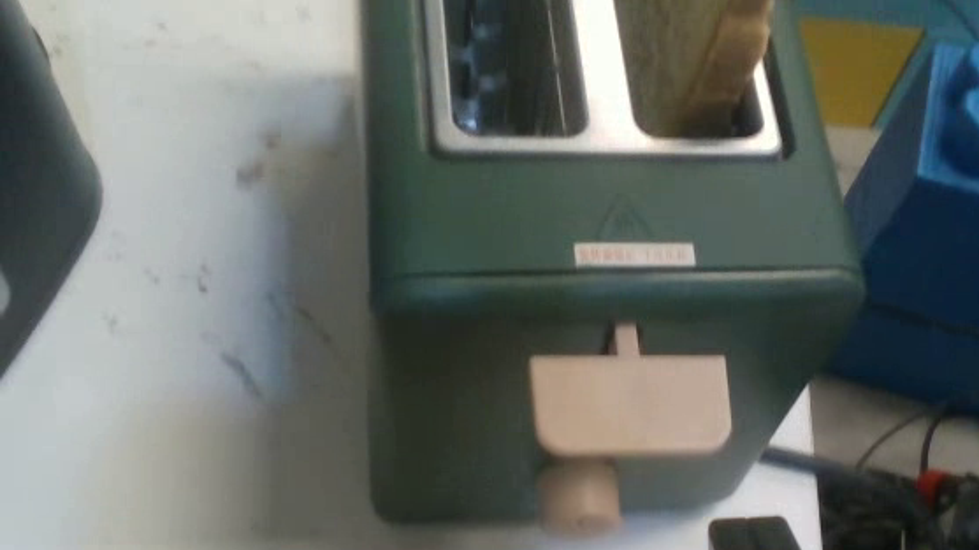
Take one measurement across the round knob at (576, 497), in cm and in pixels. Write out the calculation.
Physical span ≈ 2.5 cm
Edges: (538, 499), (617, 495)
Span in pixels = √((617 - 538)² + (499 - 495)²) = 79 px
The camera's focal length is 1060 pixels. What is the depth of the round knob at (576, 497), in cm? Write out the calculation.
Distance = focal length × physical span / span in pixels = 1060 × 2.5 / 79 = 33.5 cm
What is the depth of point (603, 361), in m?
0.262
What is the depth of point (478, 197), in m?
0.263
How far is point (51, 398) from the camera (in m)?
0.385
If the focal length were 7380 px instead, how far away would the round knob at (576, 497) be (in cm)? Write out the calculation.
Distance = focal length × physical span / span in pixels = 7380 × 2.5 / 79 = 233.5 cm
